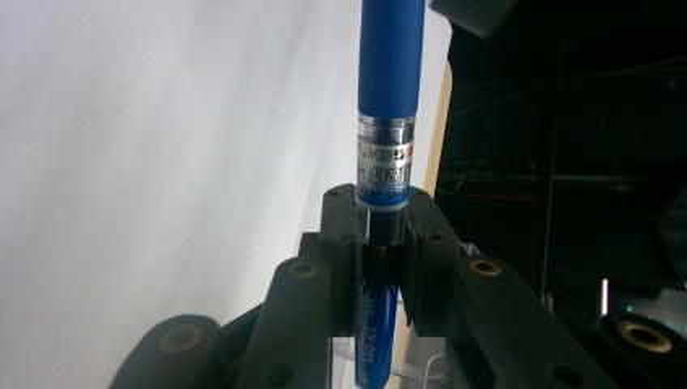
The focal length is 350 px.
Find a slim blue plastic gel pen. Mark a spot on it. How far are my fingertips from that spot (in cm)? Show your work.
Where the fingertips would meet: at (370, 214), depth ≈ 11.2 cm
Slim blue plastic gel pen: at (392, 17), depth ≈ 6.7 cm
Ahead = object depth - fingertip depth = 6.7 - 11.2 = -4.5 cm
Right of the fingertips ≈ 0.1 cm
Down from the fingertips ≈ -4.0 cm
Distance = √(ahead² + right² + down²) = √((-4.5)² + 0.1² + (-4.0)²) = 6.0 cm
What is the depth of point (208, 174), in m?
0.17
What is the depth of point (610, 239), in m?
1.61
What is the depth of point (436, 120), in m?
0.51
